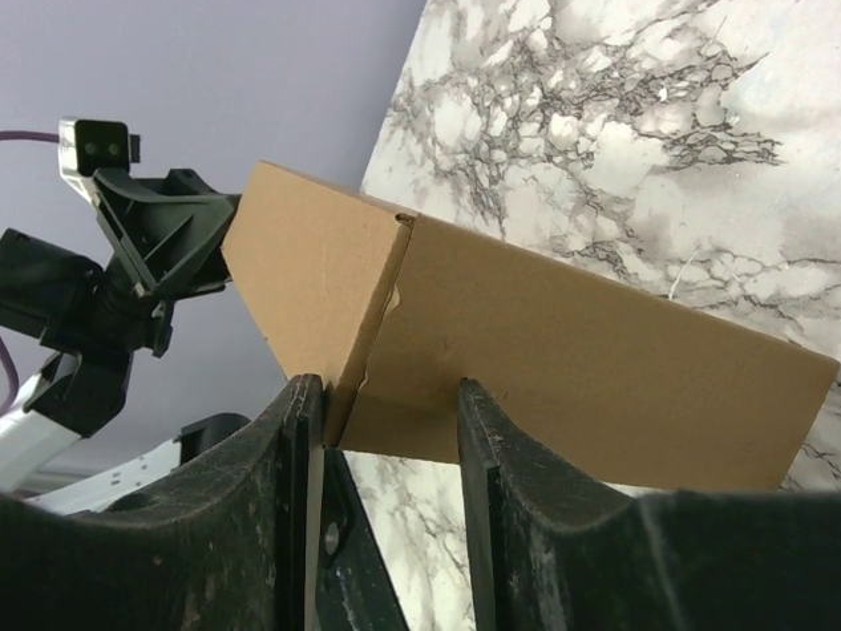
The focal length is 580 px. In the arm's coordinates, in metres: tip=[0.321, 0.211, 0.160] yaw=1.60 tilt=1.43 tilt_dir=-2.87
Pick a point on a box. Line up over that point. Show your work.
Box: pixel (400, 304)
Going straight down, the gripper lands at: (397, 388)
Error right in the picture ≈ 0.017 m
Error up in the picture ≈ 0.014 m
Picture right, in the arm's axes = (cos(yaw), sin(yaw)) = (cos(1.60), sin(1.60)) = (-0.029, 1.000)
Picture up, in the arm's axes = (-sin(yaw), cos(yaw)) = (-1.000, -0.029)
Move = error right × picture right + error up × picture up = 0.017 × (-0.029, 1.000) + 0.014 × (-1.000, -0.029) = (-0.014, 0.017) m
New position = tip + move = (0.321, 0.211) + (-0.014, 0.017) = (0.307, 0.228) m
Length of the move = √((-0.014)² + 0.017²) = 0.022 m
Lined up before the move (within 0.02 m)? 0.022 ≥ 0.02, so no
